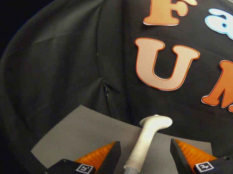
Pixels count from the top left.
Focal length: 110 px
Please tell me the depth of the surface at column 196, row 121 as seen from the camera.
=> Around 0.515 meters.
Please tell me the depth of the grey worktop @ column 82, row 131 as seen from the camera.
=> Around 0.288 meters.
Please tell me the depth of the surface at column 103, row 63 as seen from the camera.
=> Around 0.701 meters.
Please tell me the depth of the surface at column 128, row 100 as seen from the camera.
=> Around 0.802 meters.
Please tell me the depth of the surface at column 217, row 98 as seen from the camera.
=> Around 0.387 meters.
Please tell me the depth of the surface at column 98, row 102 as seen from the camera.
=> Around 0.812 meters.
